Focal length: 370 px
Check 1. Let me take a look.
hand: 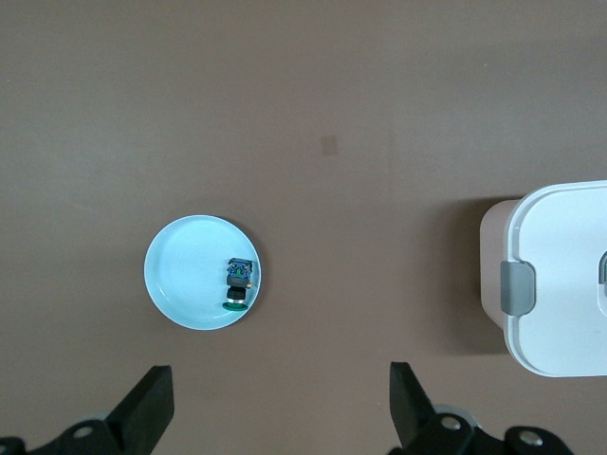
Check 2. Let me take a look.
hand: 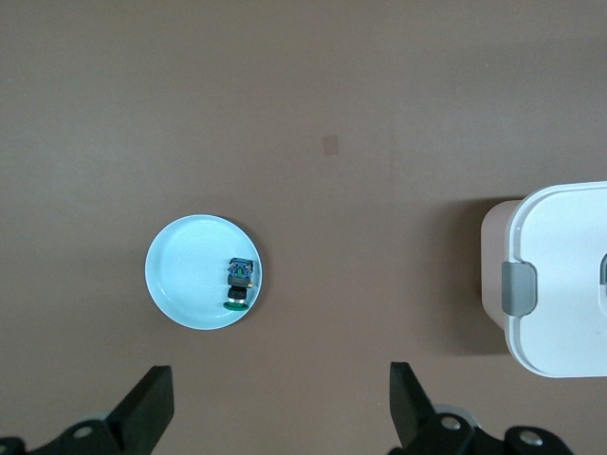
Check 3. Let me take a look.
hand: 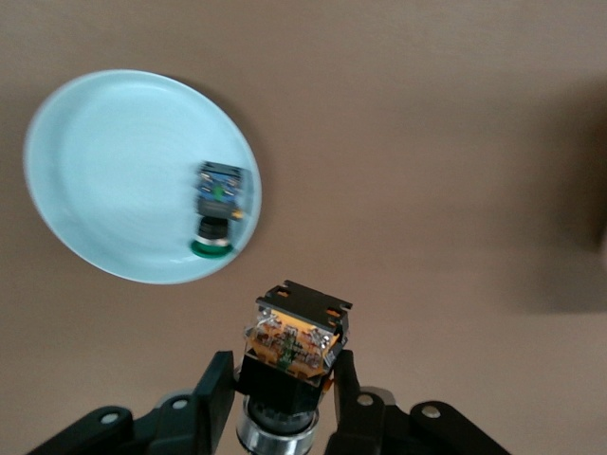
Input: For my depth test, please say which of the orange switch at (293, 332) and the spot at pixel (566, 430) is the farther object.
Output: The spot at pixel (566, 430).
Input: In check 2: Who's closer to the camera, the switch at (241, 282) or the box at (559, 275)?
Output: The box.
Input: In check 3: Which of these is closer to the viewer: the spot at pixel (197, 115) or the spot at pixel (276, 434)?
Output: The spot at pixel (276, 434).
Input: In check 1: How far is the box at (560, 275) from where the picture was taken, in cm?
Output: 42.7 centimeters.
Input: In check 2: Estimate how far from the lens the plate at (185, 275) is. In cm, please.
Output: 59.1 centimeters.
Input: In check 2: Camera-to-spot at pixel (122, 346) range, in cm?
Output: 61.1 centimeters.
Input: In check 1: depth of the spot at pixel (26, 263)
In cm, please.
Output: 60.0 centimeters.
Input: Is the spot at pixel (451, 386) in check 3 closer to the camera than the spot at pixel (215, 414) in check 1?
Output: Yes.
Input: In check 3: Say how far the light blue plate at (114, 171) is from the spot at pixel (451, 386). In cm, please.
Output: 44.9 centimeters.
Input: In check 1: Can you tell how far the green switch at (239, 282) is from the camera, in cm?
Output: 56.4 centimeters.
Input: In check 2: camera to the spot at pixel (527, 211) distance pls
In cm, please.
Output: 42.1 centimeters.
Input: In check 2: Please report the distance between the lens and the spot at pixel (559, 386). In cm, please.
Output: 60.1 centimeters.
